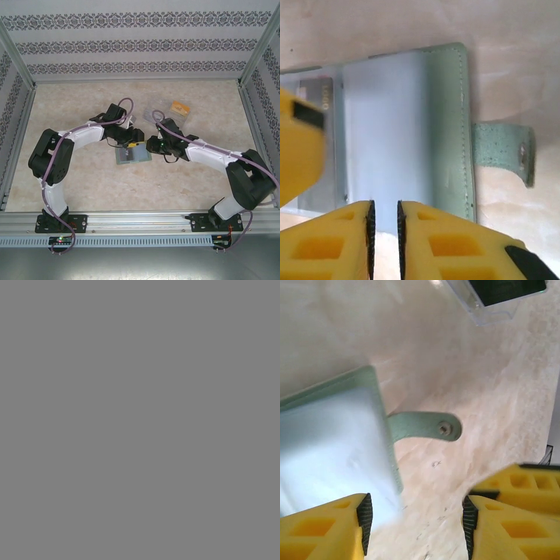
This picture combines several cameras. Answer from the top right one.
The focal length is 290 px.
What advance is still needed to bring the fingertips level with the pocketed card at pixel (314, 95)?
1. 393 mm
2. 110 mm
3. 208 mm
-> 2
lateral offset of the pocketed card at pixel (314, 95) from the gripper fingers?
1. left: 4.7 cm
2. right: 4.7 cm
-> 1
